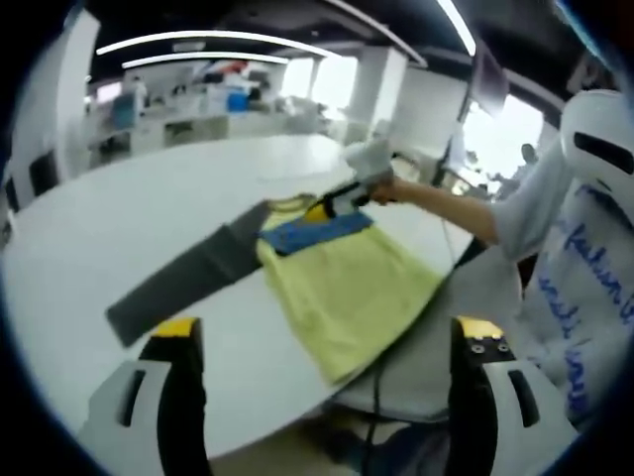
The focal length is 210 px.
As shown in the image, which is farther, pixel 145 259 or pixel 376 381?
pixel 145 259

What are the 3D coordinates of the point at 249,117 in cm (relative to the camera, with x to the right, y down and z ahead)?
(-90.5, -135.2, 211.9)

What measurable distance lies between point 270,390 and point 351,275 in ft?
0.836

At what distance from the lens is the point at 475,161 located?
3.207 metres

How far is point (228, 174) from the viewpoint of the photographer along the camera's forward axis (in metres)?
0.652

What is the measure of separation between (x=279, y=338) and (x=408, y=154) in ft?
17.346

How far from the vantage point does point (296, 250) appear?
42.0cm

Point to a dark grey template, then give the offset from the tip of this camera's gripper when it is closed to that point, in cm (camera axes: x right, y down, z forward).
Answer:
(183, 278), offset (-24.5, 3.0, 17.7)

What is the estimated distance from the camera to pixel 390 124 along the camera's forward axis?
148.58 inches

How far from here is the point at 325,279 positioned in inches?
14.82

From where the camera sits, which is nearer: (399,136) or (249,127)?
(249,127)

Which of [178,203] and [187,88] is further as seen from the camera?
[187,88]

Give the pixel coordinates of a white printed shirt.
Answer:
(575, 268)

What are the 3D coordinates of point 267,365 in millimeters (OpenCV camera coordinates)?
(-77, 177, 232)

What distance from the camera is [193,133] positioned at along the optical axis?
11.551 feet

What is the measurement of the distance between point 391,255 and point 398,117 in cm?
518.7

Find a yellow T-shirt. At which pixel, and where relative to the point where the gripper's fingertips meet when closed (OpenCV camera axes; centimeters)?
(347, 288), offset (4.1, 5.0, 24.6)

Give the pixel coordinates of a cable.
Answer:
(376, 397)

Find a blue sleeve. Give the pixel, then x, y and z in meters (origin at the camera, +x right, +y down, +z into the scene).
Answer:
(315,233), at (-0.023, 0.003, 0.479)

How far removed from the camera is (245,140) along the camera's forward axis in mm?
1022

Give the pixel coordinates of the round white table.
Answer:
(119, 218)

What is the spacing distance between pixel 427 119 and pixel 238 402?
538.9cm

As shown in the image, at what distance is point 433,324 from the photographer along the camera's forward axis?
332 mm
